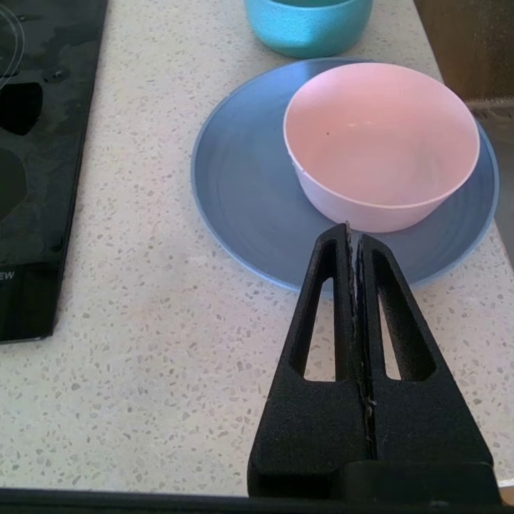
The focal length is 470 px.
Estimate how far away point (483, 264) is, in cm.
30.1
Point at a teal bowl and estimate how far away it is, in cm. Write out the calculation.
Location: (310, 29)
Edge pixels: (252, 29), (364, 29)
Size in the image = 364 − 252 = 112 px
Actual size ≈ 9.3 cm
Distance from the camera = focal length × actual size ÷ size in the image = 470 × 9.3 ÷ 112 = 39.0 cm
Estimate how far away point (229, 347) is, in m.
0.275
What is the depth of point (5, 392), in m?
0.260
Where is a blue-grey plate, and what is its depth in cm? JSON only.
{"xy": [262, 218], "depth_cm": 30.2}
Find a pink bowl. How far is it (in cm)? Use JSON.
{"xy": [379, 126], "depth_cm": 33.0}
